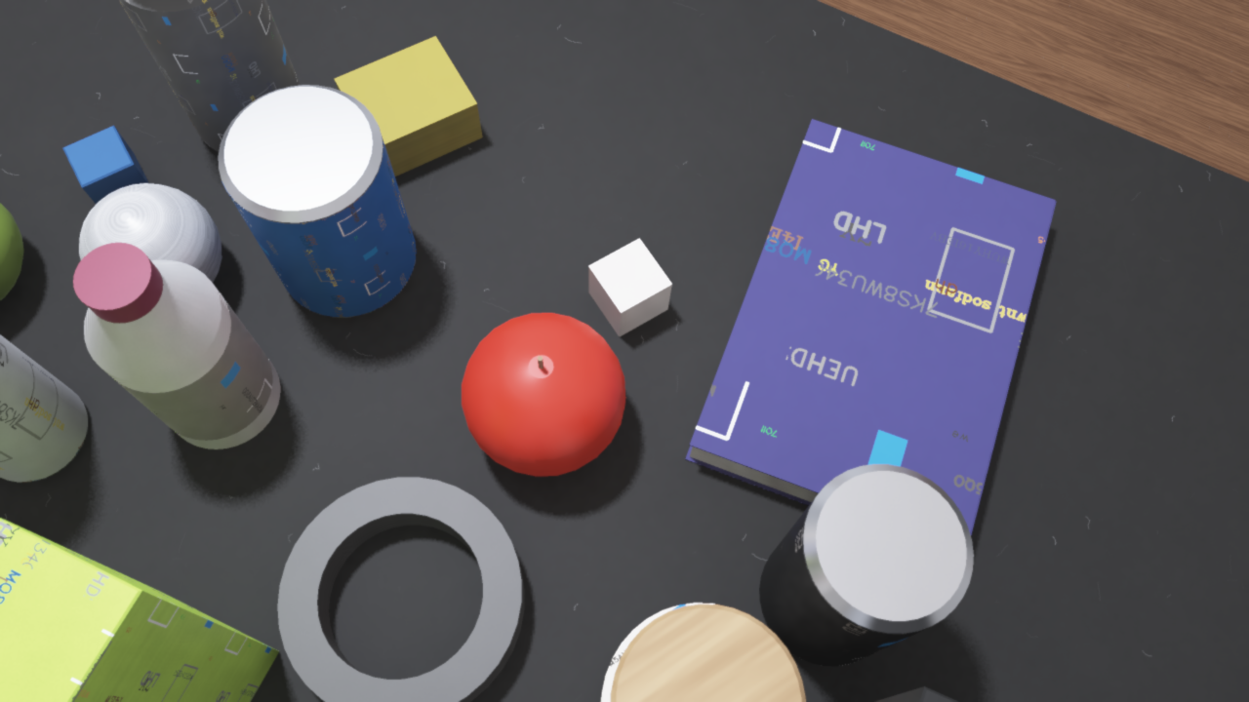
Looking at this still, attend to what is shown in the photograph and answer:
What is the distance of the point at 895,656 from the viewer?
0.51 m

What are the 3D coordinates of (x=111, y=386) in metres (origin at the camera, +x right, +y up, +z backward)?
(-0.266, -0.018, -0.546)

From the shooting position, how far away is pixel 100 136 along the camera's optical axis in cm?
57.0

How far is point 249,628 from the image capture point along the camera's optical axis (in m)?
0.50

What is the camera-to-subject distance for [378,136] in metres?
0.48

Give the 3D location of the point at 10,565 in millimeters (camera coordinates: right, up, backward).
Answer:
(-201, -71, -345)

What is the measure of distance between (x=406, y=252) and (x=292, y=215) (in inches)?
3.65

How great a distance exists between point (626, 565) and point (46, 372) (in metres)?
0.29

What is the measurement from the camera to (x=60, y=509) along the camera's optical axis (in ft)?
1.71

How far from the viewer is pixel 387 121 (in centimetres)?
57.5

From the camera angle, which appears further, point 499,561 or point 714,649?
point 499,561

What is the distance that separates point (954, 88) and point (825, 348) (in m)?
0.21

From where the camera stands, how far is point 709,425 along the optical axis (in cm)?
52.2

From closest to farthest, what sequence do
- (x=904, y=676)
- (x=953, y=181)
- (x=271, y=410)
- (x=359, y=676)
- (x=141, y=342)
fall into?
(x=141, y=342) < (x=359, y=676) < (x=904, y=676) < (x=271, y=410) < (x=953, y=181)

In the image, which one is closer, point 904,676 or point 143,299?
point 143,299

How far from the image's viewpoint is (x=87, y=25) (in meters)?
0.63

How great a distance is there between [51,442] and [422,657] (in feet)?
0.67
